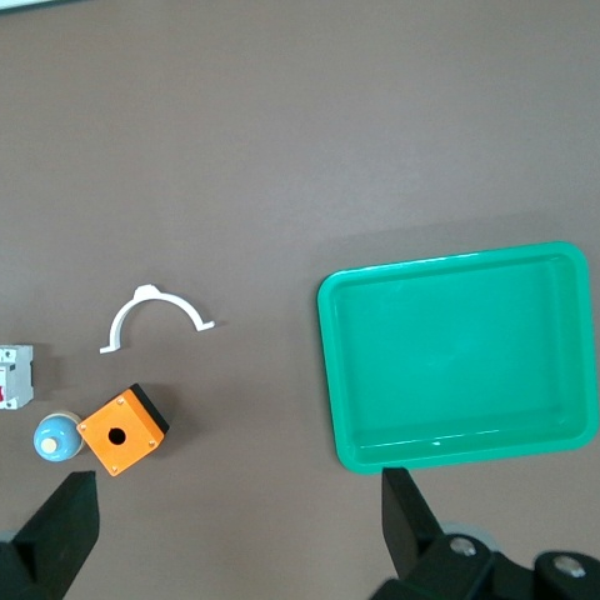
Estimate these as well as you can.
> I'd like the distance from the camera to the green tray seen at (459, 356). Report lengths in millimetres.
About 627 millimetres.
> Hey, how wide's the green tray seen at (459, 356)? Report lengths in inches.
13.0 inches
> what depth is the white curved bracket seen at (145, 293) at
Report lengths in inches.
Roughly 24.3 inches from the viewpoint.
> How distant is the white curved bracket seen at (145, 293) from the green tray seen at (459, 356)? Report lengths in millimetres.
The distance is about 413 millimetres.
